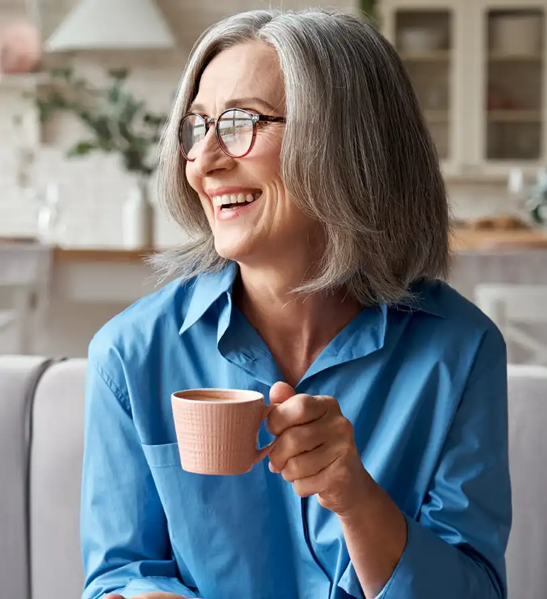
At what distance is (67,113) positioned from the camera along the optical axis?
566 centimetres

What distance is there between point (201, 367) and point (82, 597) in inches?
13.5

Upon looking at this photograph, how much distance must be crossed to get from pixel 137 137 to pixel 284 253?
7.91ft

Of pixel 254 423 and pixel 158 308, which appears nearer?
pixel 254 423

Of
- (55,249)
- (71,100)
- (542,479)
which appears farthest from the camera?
(71,100)

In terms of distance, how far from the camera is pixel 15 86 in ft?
18.5

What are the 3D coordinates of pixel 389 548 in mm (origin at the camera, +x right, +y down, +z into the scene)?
(128, 274, 931)

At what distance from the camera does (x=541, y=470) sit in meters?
1.22

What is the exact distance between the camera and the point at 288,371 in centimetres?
110

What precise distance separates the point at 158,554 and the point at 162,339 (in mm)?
283

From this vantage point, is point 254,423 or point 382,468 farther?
point 382,468

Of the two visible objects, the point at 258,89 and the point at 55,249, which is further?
the point at 55,249

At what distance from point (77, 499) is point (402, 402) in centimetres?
52

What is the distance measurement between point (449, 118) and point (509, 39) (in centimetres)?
62

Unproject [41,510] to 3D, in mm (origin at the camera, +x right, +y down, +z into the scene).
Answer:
(-346, 316, 1262)

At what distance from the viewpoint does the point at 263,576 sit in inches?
41.9

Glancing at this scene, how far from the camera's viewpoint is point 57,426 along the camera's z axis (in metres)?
1.27

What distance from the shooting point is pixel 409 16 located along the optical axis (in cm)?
561

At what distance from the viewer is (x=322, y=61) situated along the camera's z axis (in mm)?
996

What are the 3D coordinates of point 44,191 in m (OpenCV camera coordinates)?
(-0.91, -0.43, 3.37)

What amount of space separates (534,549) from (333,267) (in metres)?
0.53

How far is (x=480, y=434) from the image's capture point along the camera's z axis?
1.03 m

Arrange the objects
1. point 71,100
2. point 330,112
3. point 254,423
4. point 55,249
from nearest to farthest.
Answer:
point 254,423, point 330,112, point 55,249, point 71,100
